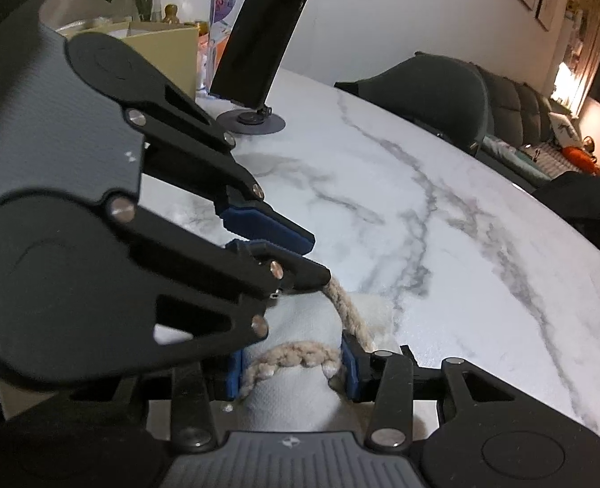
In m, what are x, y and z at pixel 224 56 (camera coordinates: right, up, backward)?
(-0.086, 0.219, -0.335)

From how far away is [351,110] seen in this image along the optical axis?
504 millimetres

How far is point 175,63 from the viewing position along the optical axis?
35.2 cm

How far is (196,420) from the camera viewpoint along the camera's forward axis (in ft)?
0.200

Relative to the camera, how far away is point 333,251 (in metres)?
0.244

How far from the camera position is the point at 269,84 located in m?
0.330

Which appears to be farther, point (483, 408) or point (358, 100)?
point (358, 100)

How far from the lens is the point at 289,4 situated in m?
0.289

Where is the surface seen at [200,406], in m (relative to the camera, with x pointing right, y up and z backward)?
(-0.023, -0.037, -0.067)

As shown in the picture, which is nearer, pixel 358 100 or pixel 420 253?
pixel 420 253

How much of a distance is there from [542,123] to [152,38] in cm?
301.9

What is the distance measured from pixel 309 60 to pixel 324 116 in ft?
2.122

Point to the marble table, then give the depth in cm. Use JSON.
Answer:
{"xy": [442, 228], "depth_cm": 29.0}

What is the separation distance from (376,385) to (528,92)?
286.8cm

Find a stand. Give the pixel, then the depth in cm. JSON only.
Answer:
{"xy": [251, 123], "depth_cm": 39.3}

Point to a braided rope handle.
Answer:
(291, 353)

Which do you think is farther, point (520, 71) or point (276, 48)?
point (520, 71)

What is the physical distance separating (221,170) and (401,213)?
214 millimetres

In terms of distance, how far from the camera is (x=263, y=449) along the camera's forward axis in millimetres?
53

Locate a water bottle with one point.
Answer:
(226, 0)

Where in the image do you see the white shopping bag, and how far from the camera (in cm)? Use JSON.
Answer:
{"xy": [296, 379], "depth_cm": 10.3}

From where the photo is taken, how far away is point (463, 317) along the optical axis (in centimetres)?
21.2
